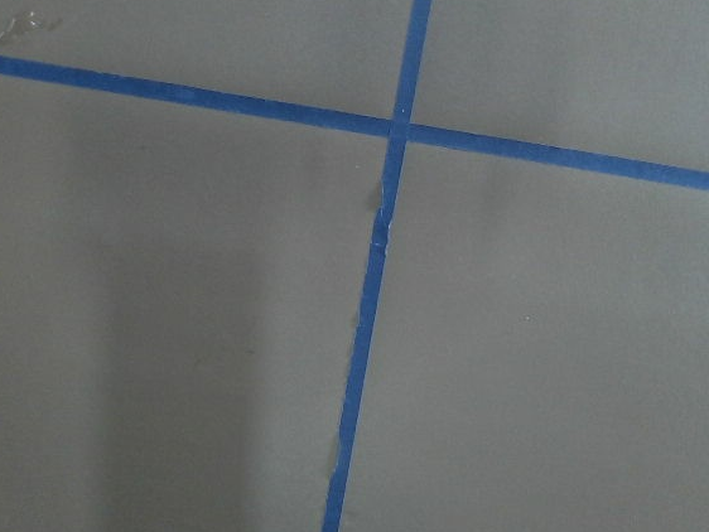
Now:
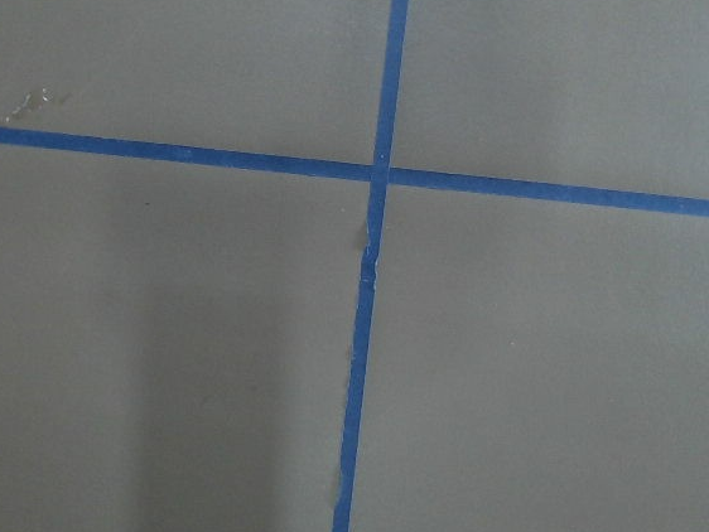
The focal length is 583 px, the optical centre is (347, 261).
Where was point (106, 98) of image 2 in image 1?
[101, 27]
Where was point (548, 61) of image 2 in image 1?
[589, 16]
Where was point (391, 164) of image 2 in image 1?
[412, 120]
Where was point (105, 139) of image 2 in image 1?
[99, 73]
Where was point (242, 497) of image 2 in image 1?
[235, 463]
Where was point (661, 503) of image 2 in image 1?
[665, 488]
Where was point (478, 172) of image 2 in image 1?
[505, 134]
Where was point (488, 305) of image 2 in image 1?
[505, 277]
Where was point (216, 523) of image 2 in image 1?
[206, 489]
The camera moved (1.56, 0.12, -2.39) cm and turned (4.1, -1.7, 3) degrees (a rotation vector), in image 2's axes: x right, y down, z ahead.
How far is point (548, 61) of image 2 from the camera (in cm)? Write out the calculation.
Same point in image 1: (589, 16)
Lens distortion: small
Without the rotation = (589, 16) rotated by (-4.1, 1.7, -3) degrees = (591, 49)
Shift in x = 591 - 548 = 43 px
Pixels from centre = 591 - 347 = 244 px
Depth = (focal length · move right - pixels from centre · move ahead) / shift = (583 · 1.56 - 244 · (-2.39)) / 43 = (909.48 - (-583.16)) / 43 = 1492.64 / 43 = 34.7 cm
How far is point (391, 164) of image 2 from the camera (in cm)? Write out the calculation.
Same point in image 1: (412, 120)
Lens distortion: small
Without the rotation = (412, 120) rotated by (-4.1, 1.7, -3) degrees = (422, 159)
Shift in x = 422 - 391 = 31 px
Pixels from centre = 422 - 347 = 75 px
Depth = (focal length · move right - pixels from centre · move ahead) / shift = (583 · 1.56 - 75 · (-2.39)) / 31 = (909.48 - (-179.25)) / 31 = 1088.73 / 31 = 35.1 cm
